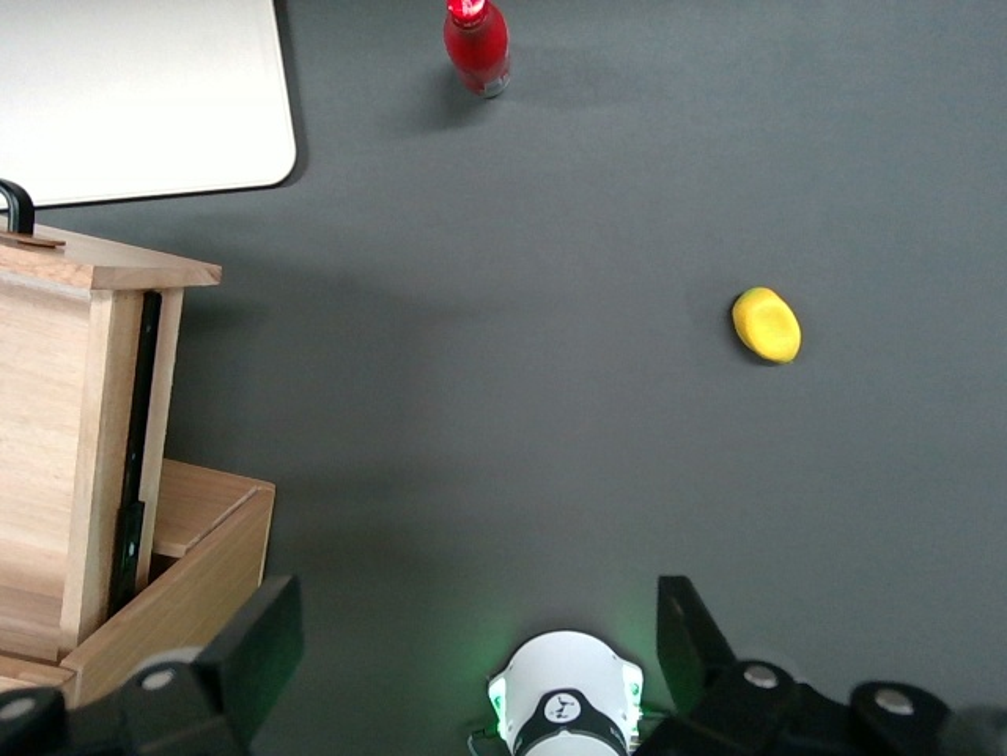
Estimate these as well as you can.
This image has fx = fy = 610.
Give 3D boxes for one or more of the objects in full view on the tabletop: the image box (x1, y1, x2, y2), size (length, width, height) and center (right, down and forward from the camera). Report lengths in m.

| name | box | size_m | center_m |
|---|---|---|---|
| yellow oval object | [732, 287, 801, 364] | [0.078, 0.051, 0.053] | [0.268, -0.054, 0.623] |

